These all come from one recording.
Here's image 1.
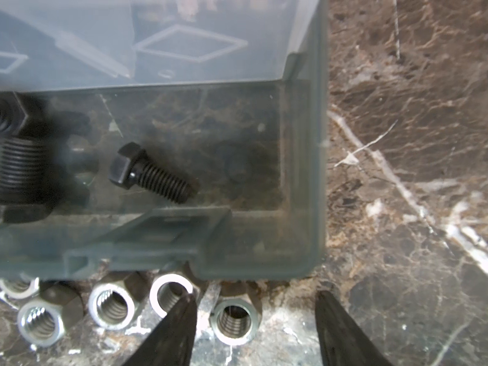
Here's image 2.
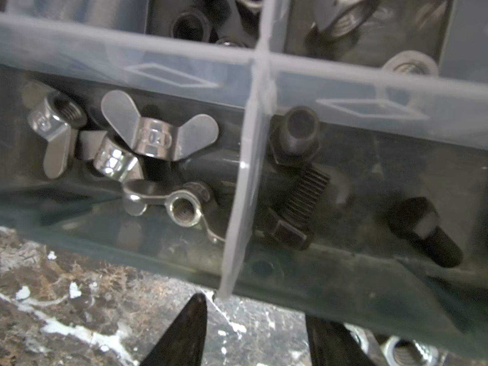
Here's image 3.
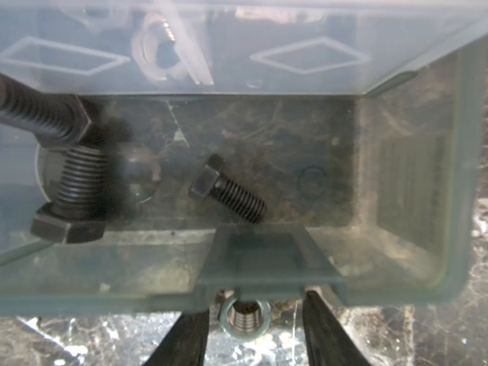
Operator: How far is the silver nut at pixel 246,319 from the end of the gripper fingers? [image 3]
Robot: 1.2cm
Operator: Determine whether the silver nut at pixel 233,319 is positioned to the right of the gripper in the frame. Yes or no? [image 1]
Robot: no
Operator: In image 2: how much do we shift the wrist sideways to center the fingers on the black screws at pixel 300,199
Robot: right: 2.1cm
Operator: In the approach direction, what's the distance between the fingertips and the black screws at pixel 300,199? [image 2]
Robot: 1.9cm
